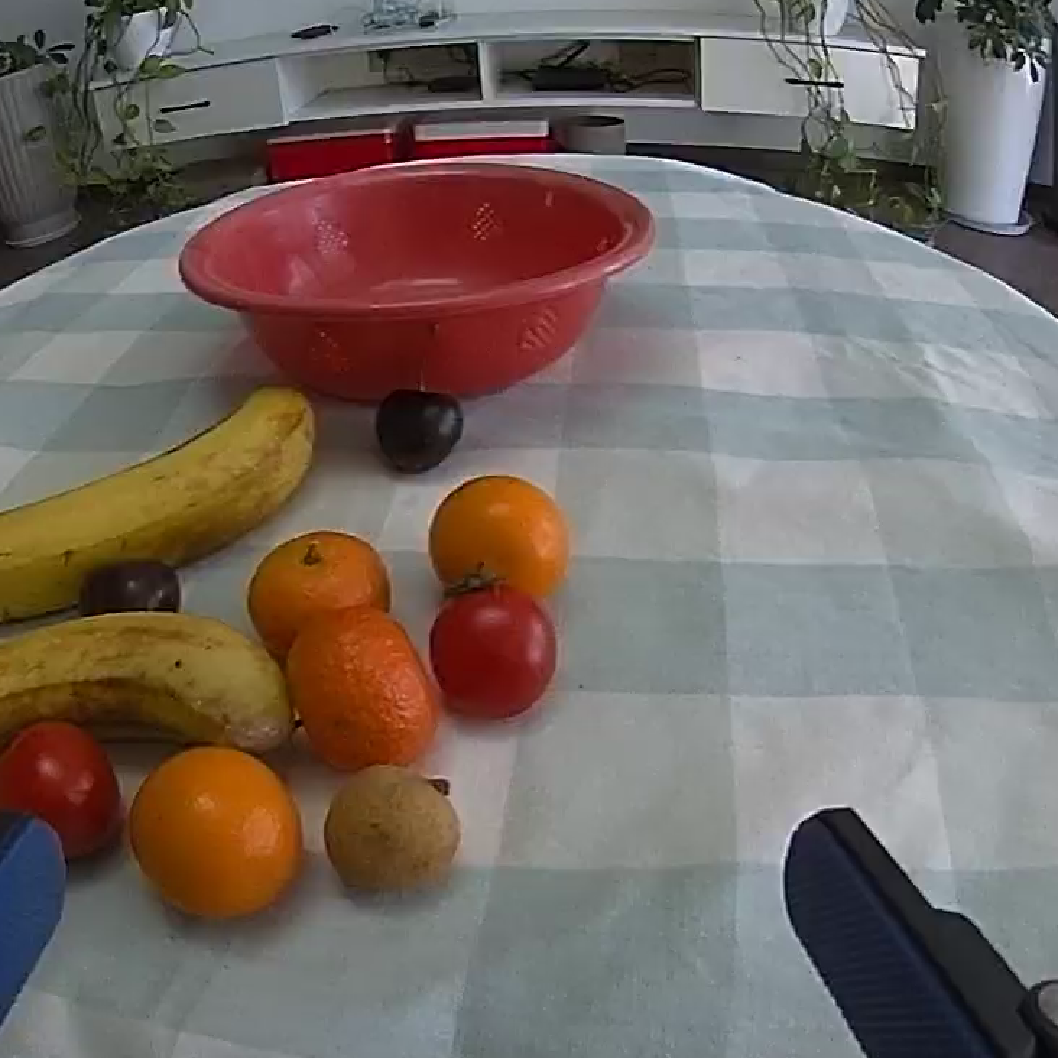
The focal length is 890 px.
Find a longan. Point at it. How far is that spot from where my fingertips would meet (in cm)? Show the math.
Where the fingertips would meet: at (427, 807), depth ≈ 12.9 cm
Longan: at (390, 827), depth ≈ 17.4 cm
Forward = object depth - fingertip depth = 17.4 - 12.9 = 4.5 cm
Right of the fingertips ≈ -0.7 cm
Down from the fingertips ≈ 1.7 cm
Straight-line distance = √(forward² + right² + down²) = √(4.5² + (-0.7)² + 1.7²) = 4.9 cm
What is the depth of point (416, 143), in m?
2.078
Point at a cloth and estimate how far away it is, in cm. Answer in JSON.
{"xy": [924, 573], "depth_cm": 24.0}
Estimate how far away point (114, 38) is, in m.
1.890
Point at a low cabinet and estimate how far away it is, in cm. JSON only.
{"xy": [503, 68], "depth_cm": 198.5}
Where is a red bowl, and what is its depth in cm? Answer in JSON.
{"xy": [416, 269], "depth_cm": 42.5}
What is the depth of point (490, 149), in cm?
203.7
